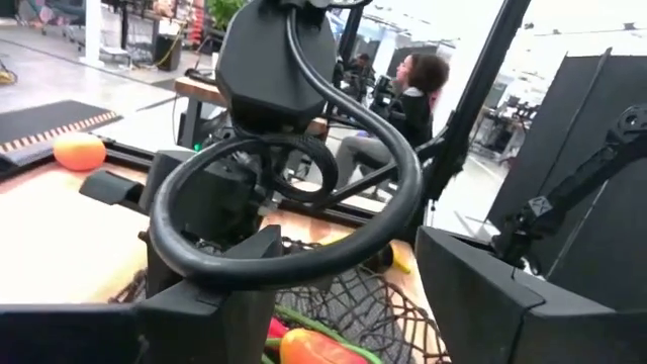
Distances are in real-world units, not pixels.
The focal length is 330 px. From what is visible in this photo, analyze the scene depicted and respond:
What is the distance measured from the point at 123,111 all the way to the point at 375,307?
3.61 m

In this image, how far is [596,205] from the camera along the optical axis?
2243mm

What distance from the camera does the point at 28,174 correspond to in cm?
54.5

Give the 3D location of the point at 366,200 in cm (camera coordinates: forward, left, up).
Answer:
(82.7, -10.3, -4.0)

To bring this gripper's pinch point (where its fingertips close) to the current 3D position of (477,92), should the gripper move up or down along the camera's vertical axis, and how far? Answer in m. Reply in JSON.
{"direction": "up", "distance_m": 0.188}

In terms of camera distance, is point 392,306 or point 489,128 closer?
point 392,306

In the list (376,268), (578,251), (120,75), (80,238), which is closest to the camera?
(80,238)

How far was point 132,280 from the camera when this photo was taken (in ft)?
1.34

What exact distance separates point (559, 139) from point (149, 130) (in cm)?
356.0

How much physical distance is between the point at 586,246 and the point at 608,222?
8.95 inches

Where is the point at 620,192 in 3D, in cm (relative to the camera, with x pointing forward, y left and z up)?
(207.1, -188.5, -5.0)

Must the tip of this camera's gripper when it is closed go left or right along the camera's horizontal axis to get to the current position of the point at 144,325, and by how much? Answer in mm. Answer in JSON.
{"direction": "left", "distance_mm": 30}

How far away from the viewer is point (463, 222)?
324.4cm

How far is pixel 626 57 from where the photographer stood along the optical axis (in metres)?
2.17

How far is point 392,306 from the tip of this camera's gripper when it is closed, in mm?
424

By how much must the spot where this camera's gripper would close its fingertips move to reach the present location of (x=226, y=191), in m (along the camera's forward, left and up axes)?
(0.093, 0.071, 0.015)

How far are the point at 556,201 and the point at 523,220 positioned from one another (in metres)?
0.07

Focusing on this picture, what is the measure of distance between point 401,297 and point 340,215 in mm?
246

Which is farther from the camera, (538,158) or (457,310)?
(538,158)

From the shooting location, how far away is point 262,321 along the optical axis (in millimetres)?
84

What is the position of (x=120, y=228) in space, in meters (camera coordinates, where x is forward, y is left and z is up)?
(0.495, 0.312, -0.066)

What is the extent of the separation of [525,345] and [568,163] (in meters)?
2.96

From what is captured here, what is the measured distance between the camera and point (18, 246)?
410 millimetres

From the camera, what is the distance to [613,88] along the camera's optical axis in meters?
2.20

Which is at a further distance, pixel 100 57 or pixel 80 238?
pixel 100 57

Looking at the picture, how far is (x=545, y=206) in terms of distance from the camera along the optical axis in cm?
68.7

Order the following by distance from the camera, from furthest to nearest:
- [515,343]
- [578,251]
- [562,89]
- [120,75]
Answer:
[120,75] → [562,89] → [578,251] → [515,343]
